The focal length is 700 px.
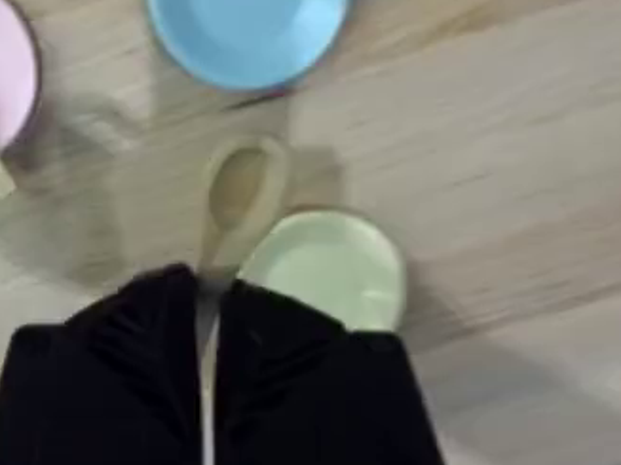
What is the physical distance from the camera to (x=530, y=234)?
13.29 inches

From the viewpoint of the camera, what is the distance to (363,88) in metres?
0.30

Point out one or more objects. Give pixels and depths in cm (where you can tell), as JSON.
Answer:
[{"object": "wooden spoon", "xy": [232, 207]}, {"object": "pale yellow plate", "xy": [337, 272], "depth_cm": 31.9}]

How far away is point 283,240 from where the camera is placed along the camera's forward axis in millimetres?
307

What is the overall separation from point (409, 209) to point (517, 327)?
0.08 m

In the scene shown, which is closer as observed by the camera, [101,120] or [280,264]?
[101,120]

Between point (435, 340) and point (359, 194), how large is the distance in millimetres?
82

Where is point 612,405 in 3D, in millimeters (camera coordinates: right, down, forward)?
(148, 86, 371)

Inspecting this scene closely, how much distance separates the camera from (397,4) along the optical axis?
11.73 inches

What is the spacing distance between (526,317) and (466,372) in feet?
0.13

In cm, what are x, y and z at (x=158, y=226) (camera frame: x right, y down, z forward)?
(-6.7, -0.3, 30.1)

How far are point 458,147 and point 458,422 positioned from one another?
0.450 ft

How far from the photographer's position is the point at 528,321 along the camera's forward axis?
0.35m

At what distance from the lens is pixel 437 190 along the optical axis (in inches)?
12.72

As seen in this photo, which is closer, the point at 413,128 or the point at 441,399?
the point at 413,128

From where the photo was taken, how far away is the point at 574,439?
1.223ft

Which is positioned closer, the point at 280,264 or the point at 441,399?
the point at 280,264

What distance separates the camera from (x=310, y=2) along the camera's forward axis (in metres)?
0.28
